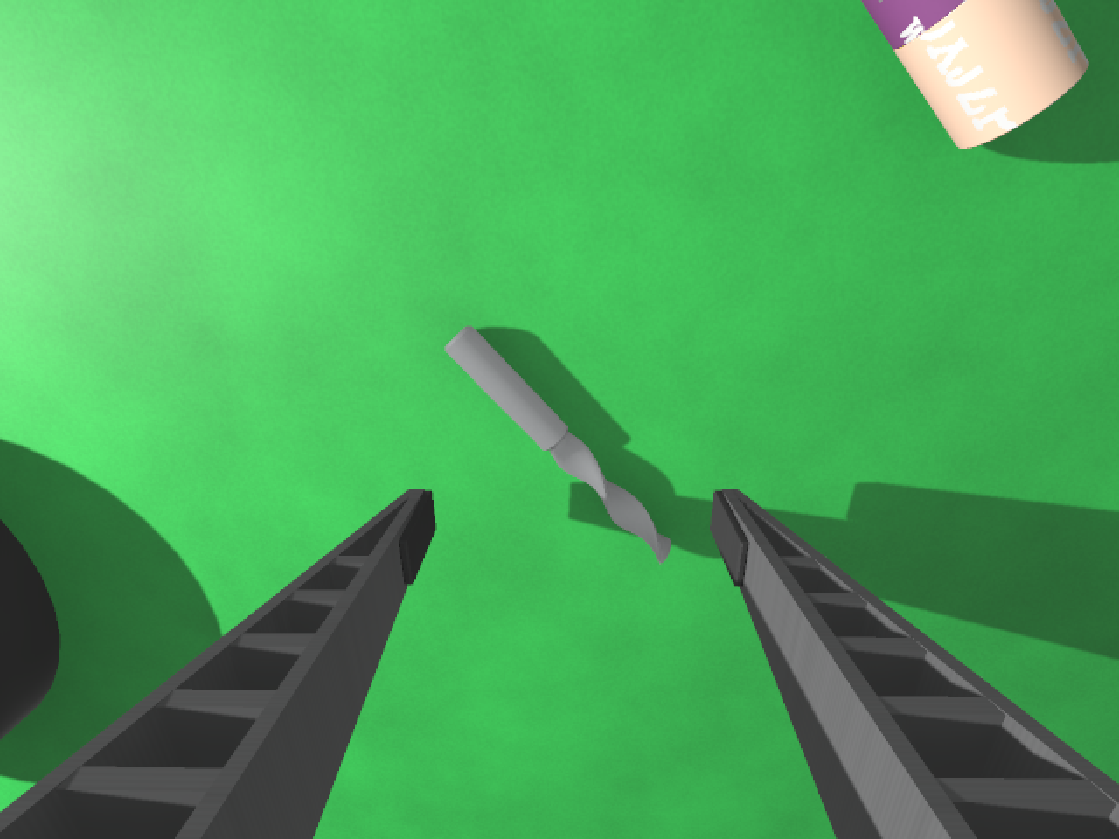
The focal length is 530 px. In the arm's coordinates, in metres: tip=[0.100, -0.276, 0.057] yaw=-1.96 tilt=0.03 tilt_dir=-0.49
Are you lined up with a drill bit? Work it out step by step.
Drill bit: at (549, 432)
Going straight down, the gripper lands at: (571, 475)
Offset right in the image ≈ -0.005 m
Offset up in the image ≈ 0.014 m
Image right, in the arm's axes = (cos(yaw), sin(yaw)) = (cos(-1.96), sin(-1.96)) = (-0.379, -0.925)
Image up, in the arm's axes = (-sin(yaw), cos(yaw)) = (0.925, -0.379)
Move = offset right × image right + offset up × image up = -0.005 × (-0.379, -0.925) + 0.014 × (0.925, -0.379) = (0.015, -0.001) m
Goal = tip + move = (0.100, -0.276) + (0.015, -0.001) = (0.115, -0.277) m
Distance to move = √(0.015² + (-0.001)²) = 0.015 m
Lined up (within 0.02 m)? 0.015 < 0.02, so yes
